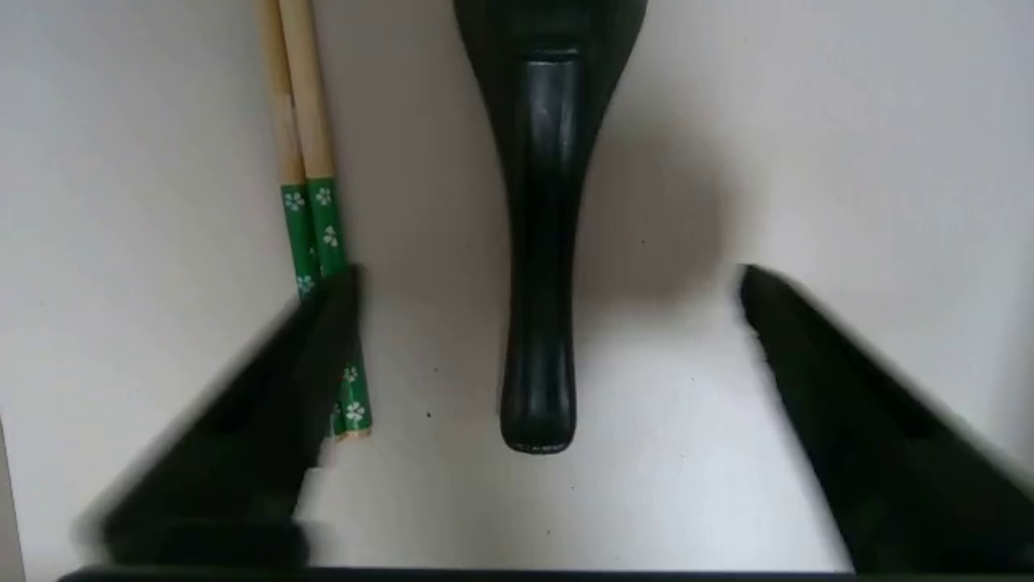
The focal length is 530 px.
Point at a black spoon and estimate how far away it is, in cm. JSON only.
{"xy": [546, 46], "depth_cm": 12.0}
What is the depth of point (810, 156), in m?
0.152
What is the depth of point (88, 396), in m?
0.168
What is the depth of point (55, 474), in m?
0.174
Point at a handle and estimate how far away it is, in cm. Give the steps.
Position in the image: (537, 413)
Edges: (537, 451), (547, 52)
Span in the image = √((547 − 537)² + (451 − 52)²) = 399 px
Physical span ≈ 10.6 cm
Distance from the camera = focal length × physical span / span in the image = 530 × 10.6 / 399 = 14.1 cm
